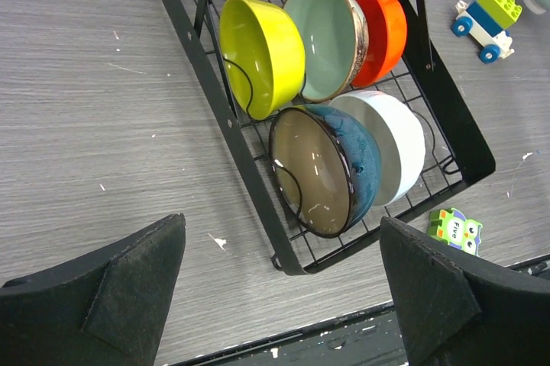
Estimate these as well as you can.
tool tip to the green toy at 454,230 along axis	13.7 cm
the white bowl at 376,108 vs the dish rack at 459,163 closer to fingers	the white bowl
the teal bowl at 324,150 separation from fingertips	14.0 cm
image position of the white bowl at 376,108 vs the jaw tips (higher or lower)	higher
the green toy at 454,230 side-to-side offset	21.1 cm right
